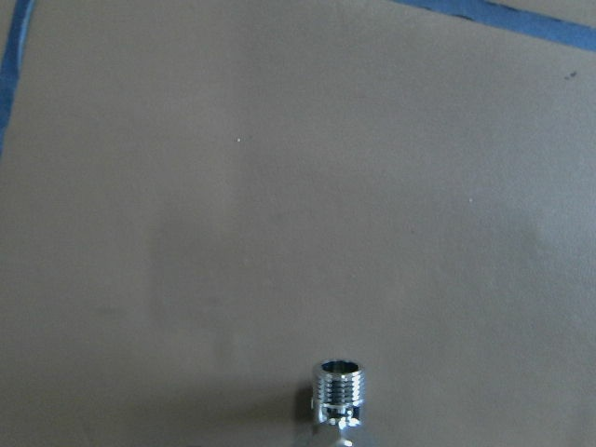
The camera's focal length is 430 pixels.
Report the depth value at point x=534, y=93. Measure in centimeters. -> 19.1 cm from the camera.
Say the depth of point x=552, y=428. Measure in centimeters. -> Looks like 19.6 cm.
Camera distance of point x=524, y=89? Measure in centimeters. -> Approximately 19.1 cm.
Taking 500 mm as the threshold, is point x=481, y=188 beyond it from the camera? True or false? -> false
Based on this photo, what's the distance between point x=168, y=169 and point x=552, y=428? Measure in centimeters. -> 21.2 cm or so.
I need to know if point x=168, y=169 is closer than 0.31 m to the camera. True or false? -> true
